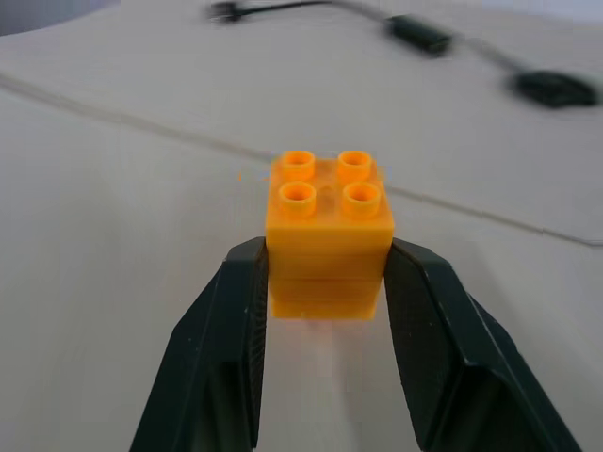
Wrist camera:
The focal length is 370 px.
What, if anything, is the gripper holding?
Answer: It is holding an orange toy building brick between its two fingers.
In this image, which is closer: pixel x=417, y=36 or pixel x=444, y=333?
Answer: pixel x=444, y=333
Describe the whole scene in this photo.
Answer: Two dark gripper fingers reach in from the bottom of the view and hold an orange toy brick with four round studs on top. Behind it is a pale, plain surface with a thin, light cord running across it. Some blurry dark objects and a cable lie near the top edge.
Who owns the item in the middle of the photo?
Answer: Can't tell from the photo.
